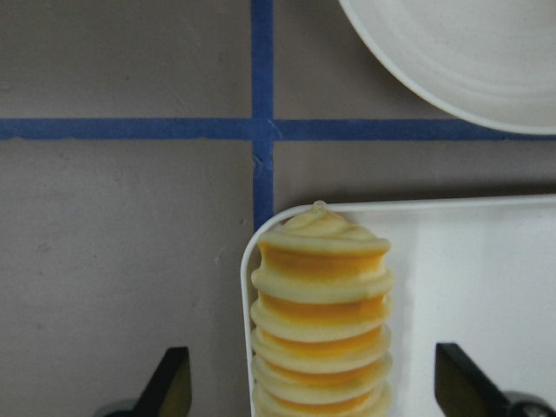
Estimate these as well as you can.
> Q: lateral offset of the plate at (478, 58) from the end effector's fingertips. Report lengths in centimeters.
Right 7.5 cm
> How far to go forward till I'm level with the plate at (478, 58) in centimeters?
About 3.1 cm
